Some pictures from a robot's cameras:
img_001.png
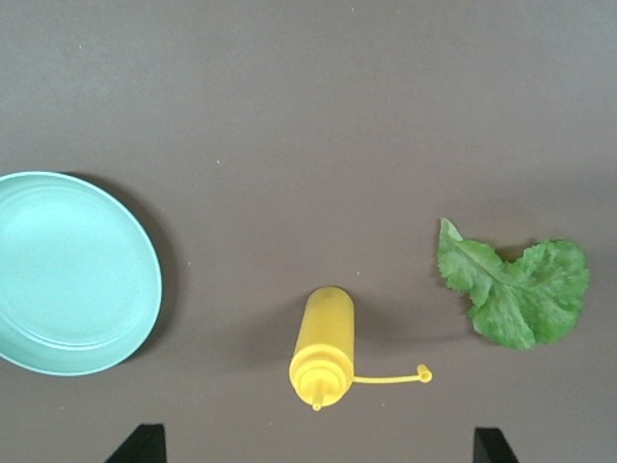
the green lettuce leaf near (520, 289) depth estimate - 48.4 centimetres
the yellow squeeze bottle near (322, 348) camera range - 38.1 centimetres
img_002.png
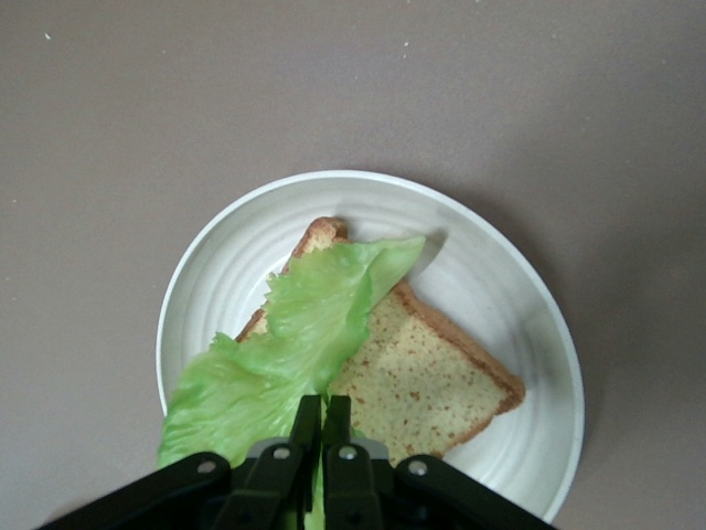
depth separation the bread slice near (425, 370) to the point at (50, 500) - 12.5 centimetres
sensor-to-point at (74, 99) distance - 25.2 centimetres
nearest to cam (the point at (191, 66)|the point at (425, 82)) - the point at (425, 82)
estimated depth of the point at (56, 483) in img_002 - 30.9 centimetres
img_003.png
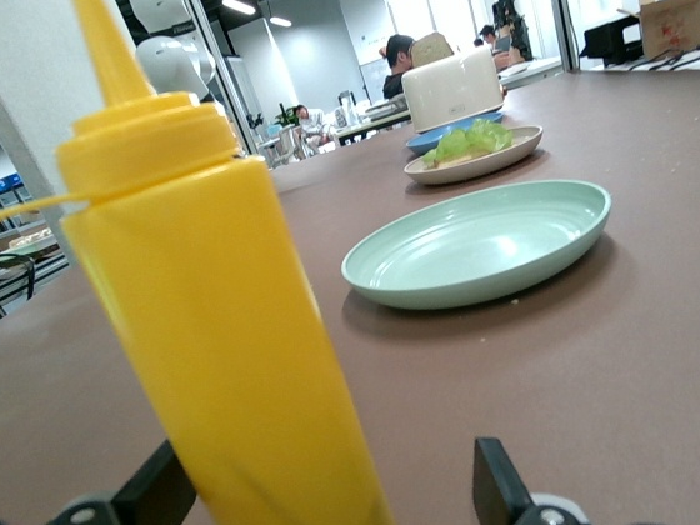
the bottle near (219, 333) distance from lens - 10.1 centimetres
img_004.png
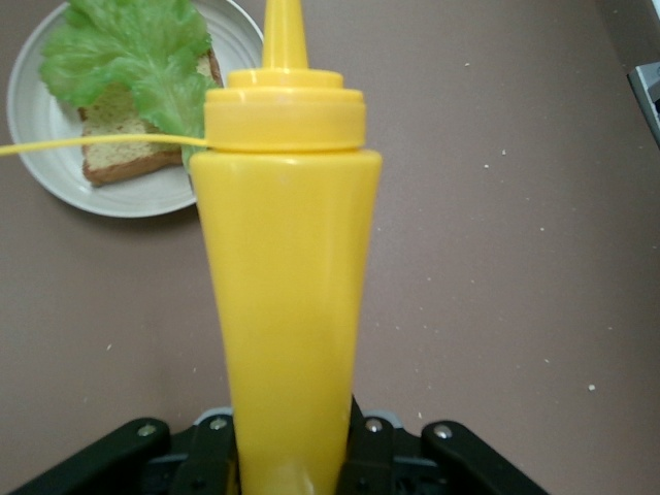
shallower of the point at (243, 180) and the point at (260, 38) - the point at (243, 180)
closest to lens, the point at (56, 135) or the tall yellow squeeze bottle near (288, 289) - the tall yellow squeeze bottle near (288, 289)
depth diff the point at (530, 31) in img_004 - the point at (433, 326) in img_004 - 4.9 centimetres
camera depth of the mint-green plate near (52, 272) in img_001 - 52.3 centimetres
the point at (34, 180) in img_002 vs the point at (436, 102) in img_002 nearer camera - the point at (436, 102) in img_002
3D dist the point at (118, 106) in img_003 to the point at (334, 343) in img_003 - 23.8 centimetres
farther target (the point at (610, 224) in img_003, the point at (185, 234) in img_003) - the point at (610, 224) in img_003
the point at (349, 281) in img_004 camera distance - 7.7 centimetres
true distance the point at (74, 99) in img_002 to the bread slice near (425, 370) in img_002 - 25.4 centimetres
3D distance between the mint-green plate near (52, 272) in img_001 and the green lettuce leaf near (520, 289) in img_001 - 44.9 centimetres
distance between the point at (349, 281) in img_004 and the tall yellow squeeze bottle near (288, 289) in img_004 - 1.2 centimetres
